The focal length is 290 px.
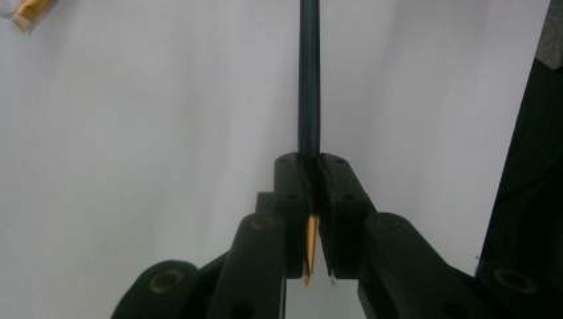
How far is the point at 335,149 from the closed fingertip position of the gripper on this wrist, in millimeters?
75

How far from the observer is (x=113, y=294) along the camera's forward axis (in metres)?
0.159

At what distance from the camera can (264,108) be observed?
0.175 metres

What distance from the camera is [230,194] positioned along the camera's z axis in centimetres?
17.1

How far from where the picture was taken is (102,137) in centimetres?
15.9

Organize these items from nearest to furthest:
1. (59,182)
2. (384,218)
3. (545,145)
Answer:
(384,218), (59,182), (545,145)

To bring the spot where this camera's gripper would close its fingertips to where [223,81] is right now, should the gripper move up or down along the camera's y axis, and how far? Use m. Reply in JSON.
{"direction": "up", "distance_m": 0.052}

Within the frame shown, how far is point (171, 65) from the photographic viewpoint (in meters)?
0.165

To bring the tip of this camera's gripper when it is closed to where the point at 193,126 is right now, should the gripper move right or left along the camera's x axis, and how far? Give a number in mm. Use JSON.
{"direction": "left", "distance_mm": 61}

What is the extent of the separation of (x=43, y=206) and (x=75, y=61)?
8.0 centimetres

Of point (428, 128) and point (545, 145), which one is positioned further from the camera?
point (545, 145)

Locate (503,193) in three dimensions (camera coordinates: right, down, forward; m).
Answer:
(0.227, 0.035, 0.290)

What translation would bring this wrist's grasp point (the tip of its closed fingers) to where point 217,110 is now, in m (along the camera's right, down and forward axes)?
(-0.048, -0.035, 0.057)

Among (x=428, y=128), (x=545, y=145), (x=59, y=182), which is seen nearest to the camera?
(x=59, y=182)

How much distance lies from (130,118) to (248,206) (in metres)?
0.084

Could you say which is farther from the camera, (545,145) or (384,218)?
(545,145)

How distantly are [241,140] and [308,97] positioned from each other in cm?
9.2

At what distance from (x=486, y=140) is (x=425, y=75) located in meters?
0.065

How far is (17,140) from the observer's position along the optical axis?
15.1 cm

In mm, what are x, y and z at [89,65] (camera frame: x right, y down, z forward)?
(-105, -52, 158)

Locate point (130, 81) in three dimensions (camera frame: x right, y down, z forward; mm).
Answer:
(-84, -44, 161)

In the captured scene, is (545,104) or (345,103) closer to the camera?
(345,103)

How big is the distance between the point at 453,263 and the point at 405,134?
9.6 centimetres

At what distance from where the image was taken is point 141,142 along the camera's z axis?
0.162 metres

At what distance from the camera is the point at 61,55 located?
0.155 meters

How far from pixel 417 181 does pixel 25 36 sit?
24.5 cm

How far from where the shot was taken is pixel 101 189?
158 millimetres
